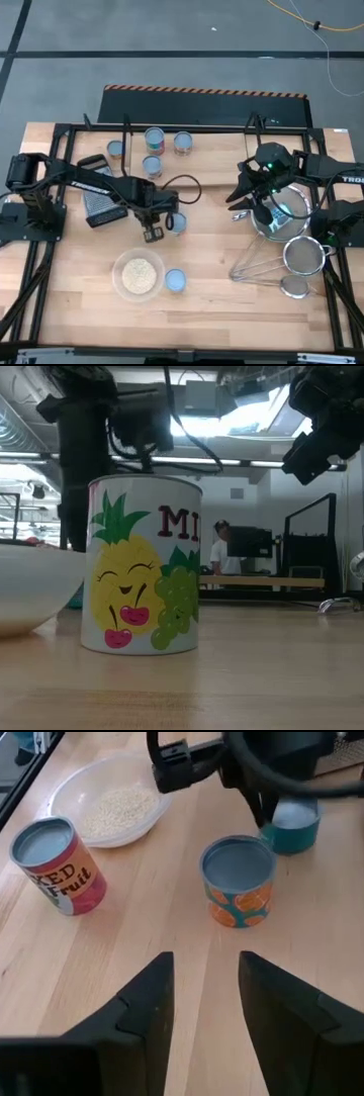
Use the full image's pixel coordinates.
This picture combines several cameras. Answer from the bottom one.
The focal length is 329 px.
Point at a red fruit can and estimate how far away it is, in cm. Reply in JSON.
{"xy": [59, 864], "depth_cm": 29.6}
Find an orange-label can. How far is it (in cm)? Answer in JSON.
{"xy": [238, 879], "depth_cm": 27.7}
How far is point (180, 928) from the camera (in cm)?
32.3
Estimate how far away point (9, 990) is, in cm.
32.3
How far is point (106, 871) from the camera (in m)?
0.384
